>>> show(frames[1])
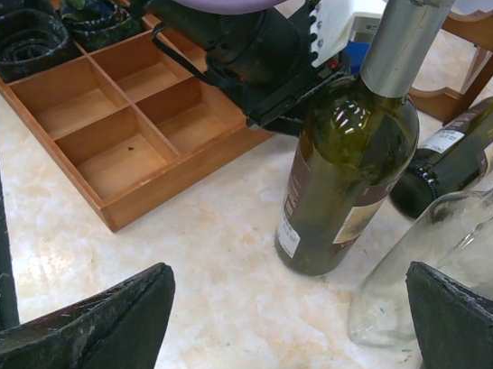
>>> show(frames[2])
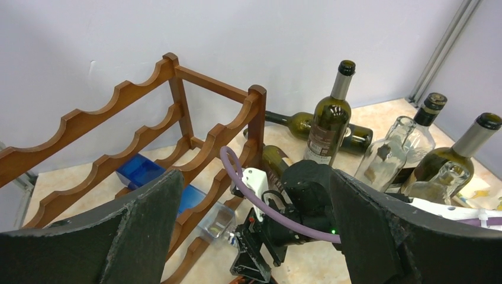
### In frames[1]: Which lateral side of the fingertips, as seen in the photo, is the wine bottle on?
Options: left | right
right

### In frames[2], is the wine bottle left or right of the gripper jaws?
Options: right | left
right

